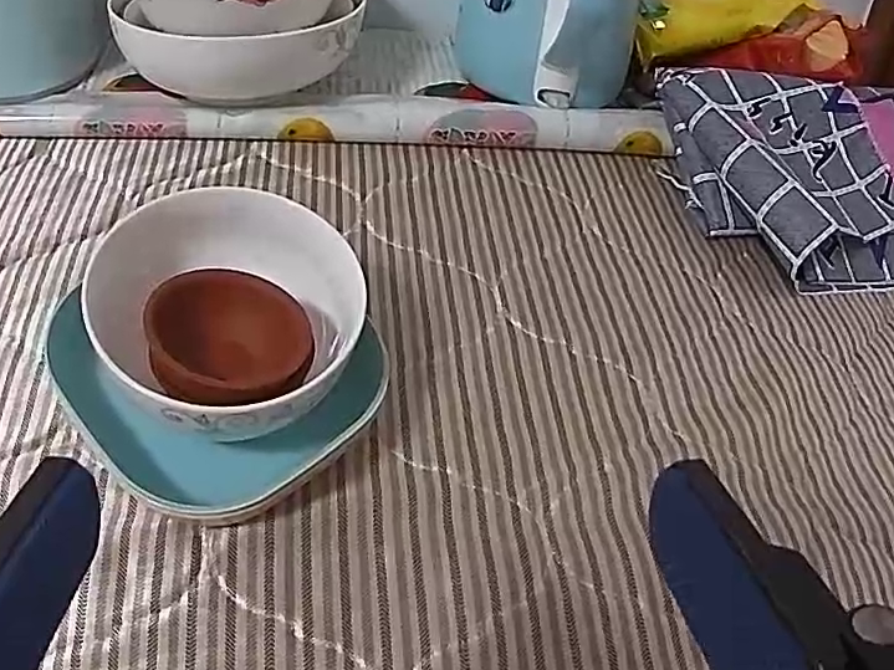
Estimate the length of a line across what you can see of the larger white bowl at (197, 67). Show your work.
Physical span ≈ 17.1 cm
Edges: (118, 45), (358, 41)
Span in the image = √((358 − 118)² + (45 − 41)²) = 240 px
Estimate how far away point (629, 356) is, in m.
0.414
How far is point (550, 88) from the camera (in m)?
0.557
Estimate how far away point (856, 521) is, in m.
0.335
